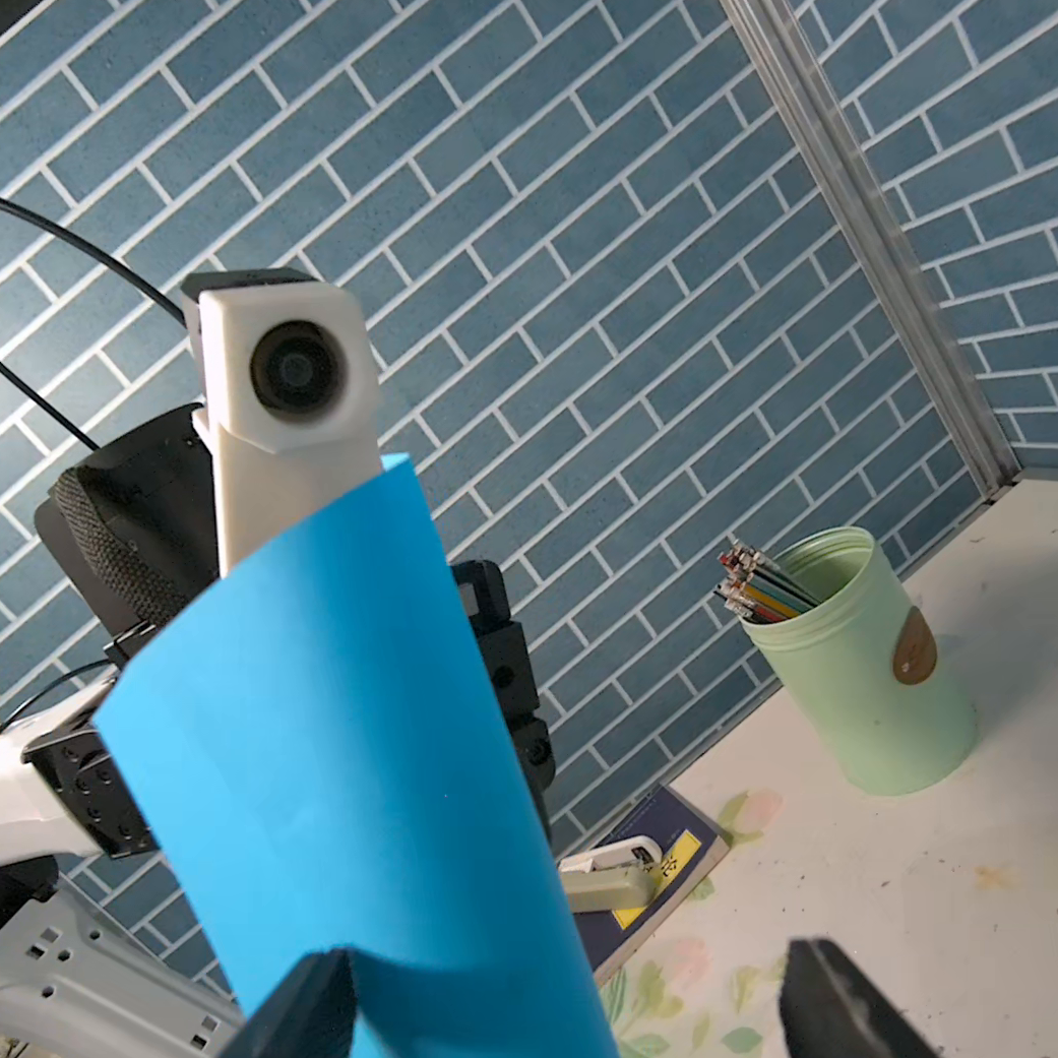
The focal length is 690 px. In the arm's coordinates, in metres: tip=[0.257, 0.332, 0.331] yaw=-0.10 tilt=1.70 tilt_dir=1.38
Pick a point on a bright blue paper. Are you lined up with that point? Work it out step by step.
Bright blue paper: at (238, 738)
Spot straight below the gripper: (579, 1002)
Error right in the picture ≈ -0.017 m
Error up in the picture ≈ 0.005 m
Picture right, in the arm's axes = (cos(yaw), sin(yaw)) = (cos(-0.10), sin(-0.10)) = (0.995, -0.100)
Picture up, in the arm's axes = (-sin(yaw), cos(yaw)) = (0.100, 0.995)
Move = error right * picture right + error up * picture up = -0.017 * (0.995, -0.100) + 0.005 * (0.100, 0.995) = (-0.016, 0.007) m
Target = tip + move = (0.257, 0.332) + (-0.016, 0.007) = (0.241, 0.339) m
Distance to move = sqrt((-0.016)^2 + 0.007^2) = 0.017 m
Lined up (within 0.02 m)? 0.017 < 0.02, so yes
